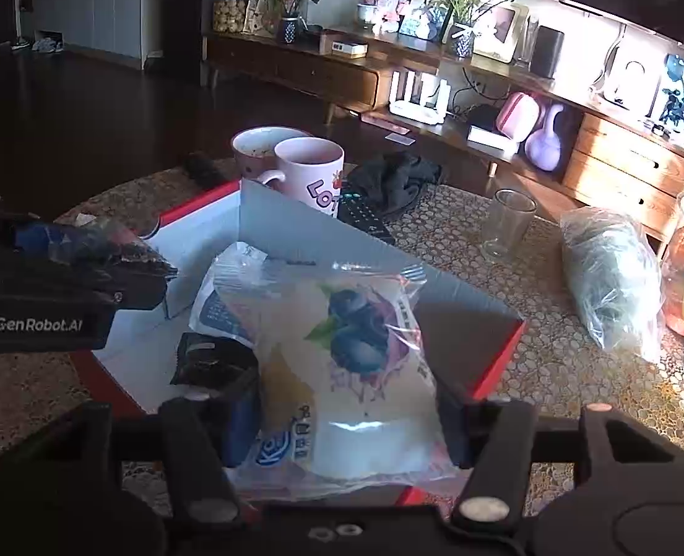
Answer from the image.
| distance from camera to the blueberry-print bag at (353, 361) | 11.7cm |
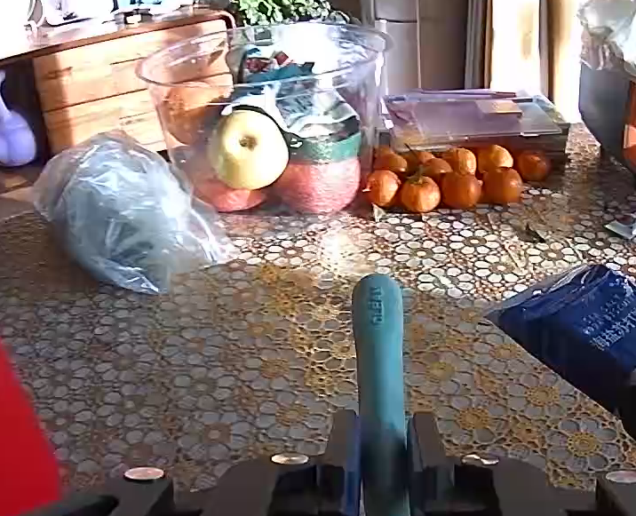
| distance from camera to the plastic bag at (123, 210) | 50.0cm |
